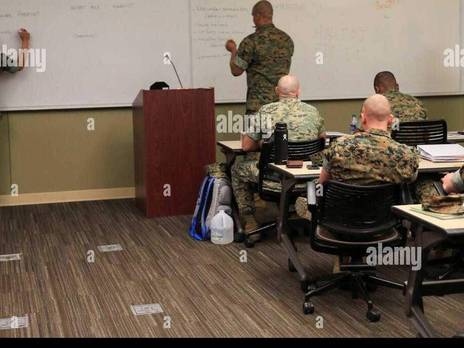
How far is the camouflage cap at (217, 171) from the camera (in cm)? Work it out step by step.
Opposite edges: (205, 170), (227, 170)
Actual size: about 17.8 cm
Size in pixels = 227 - 205 = 22 px
Focal length: about 670 px
Depth = focal length * actual size / size in pixels = 670 * 17.8 / 22 = 542.1 cm
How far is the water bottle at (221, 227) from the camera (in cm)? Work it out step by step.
Opposite edges: (221, 209), (221, 244)
Actual size: about 26.5 cm
Size in pixels = 244 - 209 = 35 px
Depth = focal length * actual size / size in pixels = 670 * 26.5 / 35 = 507.3 cm
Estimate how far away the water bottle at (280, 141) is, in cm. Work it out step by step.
Opposite edges: (280, 122), (280, 165)
Actual size: about 26.8 cm
Size in pixels = 165 - 122 = 43 px
Depth = focal length * actual size / size in pixels = 670 * 26.8 / 43 = 417.6 cm
